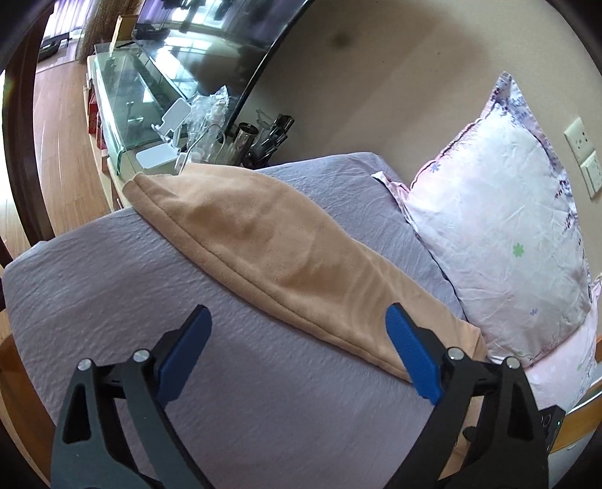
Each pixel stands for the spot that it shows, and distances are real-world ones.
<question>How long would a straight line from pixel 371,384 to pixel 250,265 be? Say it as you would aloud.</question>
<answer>thirteen centimetres</answer>
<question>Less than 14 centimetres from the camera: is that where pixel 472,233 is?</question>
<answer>no</answer>
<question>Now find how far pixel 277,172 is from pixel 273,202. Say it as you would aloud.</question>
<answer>six centimetres</answer>
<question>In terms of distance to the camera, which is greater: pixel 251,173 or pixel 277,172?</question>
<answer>pixel 277,172</answer>
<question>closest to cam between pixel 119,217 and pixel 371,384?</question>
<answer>pixel 119,217</answer>
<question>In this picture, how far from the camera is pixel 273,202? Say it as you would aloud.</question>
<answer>eighteen centimetres</answer>
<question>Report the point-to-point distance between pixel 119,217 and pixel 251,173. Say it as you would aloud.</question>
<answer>eleven centimetres</answer>
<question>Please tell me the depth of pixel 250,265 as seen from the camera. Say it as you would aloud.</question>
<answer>fourteen centimetres</answer>
